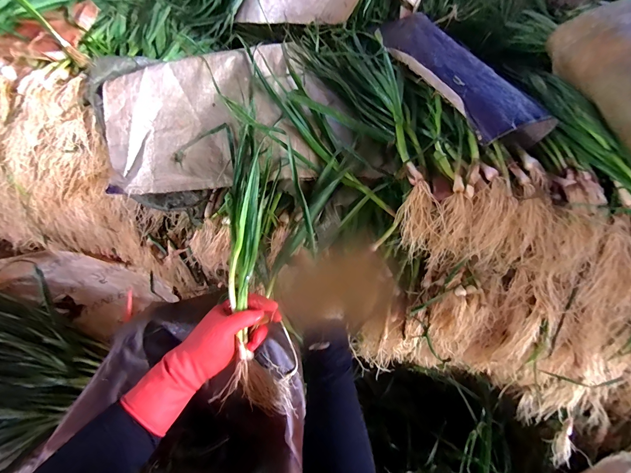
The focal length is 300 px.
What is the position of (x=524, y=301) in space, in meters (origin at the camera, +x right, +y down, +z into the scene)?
(0.306, 0.095, 0.444)

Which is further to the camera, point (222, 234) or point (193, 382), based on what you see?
point (222, 234)

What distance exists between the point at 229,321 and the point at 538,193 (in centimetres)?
46.2

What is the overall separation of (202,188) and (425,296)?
1.357ft

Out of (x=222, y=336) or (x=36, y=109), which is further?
(x=36, y=109)

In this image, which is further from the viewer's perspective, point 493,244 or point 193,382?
point 493,244

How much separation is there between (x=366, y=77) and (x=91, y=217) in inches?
24.52

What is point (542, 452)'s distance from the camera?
554mm

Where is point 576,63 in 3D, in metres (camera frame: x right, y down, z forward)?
(0.432, -0.287, 0.503)

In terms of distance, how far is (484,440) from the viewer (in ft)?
1.893

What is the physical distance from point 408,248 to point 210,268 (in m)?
0.345

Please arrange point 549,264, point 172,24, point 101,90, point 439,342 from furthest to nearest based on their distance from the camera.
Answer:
1. point 172,24
2. point 101,90
3. point 439,342
4. point 549,264

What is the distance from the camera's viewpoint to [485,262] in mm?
469

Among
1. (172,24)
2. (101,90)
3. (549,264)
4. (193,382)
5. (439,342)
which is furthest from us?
(172,24)

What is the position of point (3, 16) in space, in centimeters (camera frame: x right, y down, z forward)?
(-57.2, -40.3, 55.6)

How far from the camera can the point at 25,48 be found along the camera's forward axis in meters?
0.540

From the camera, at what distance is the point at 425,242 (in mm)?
492

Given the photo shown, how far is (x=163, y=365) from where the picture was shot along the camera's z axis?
37.5 centimetres

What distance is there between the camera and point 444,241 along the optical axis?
474 mm

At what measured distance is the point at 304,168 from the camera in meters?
0.529

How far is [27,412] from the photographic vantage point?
684 millimetres

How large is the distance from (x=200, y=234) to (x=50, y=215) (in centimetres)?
34.6

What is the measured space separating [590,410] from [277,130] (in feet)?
2.560
